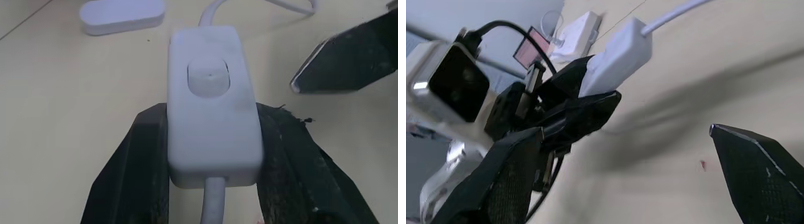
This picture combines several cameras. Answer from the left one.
Prompt: What's the oval button at (x=209, y=77)'s width? A rough figure will do.
Response: 1 cm

Prompt: What's the camera's distance to the oval button at (x=209, y=77)? A rough figure will do.
Response: 9 cm

